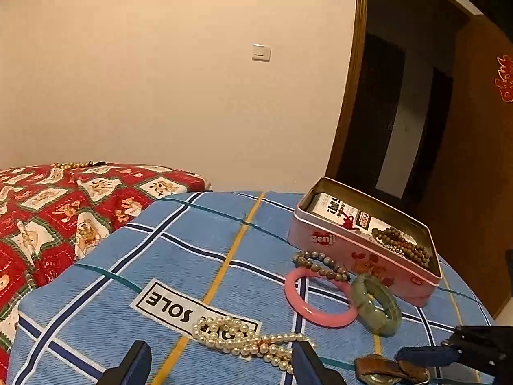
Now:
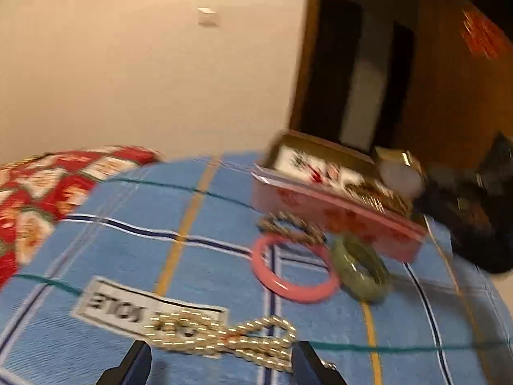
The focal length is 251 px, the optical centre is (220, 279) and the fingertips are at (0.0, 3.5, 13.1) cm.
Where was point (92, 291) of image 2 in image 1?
[148, 290]
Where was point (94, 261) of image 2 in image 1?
[151, 266]
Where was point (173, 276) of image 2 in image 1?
[219, 290]
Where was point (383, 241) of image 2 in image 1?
[400, 284]
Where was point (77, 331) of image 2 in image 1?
[132, 319]
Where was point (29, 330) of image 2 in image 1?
[88, 311]
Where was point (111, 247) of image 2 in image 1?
[166, 257]
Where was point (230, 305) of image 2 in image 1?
[264, 320]
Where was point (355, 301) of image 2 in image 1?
[368, 332]
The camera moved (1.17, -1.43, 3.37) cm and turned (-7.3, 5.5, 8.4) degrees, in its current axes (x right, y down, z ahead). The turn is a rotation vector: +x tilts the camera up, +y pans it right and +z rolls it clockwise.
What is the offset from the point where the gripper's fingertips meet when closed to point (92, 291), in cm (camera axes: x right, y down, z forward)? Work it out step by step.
In image 1: (148, 290)
Lens distortion: too large to triangulate
Depth ≈ 15.7 cm
Right of the camera ≈ -8.8 cm
Down from the camera ≈ 0.8 cm
Offset = (right, down, depth) - fingertips = (-8.8, 0.8, 15.7) - (0.0, 3.5, 13.1) = (-8.8, -2.7, 2.6) cm
Is that point where the fingertips would close? no
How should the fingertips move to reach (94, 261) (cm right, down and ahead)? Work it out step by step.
In image 1: (151, 266)
Lens distortion: too large to triangulate
Depth ≈ 17.4 cm
Right of the camera ≈ -9.6 cm
Down from the camera ≈ -1.4 cm
Offset = (right, down, depth) - fingertips = (-9.6, -1.4, 17.4) - (0.0, 3.5, 13.1) = (-9.6, -4.9, 4.3) cm
Is that point where the fingertips would close? no
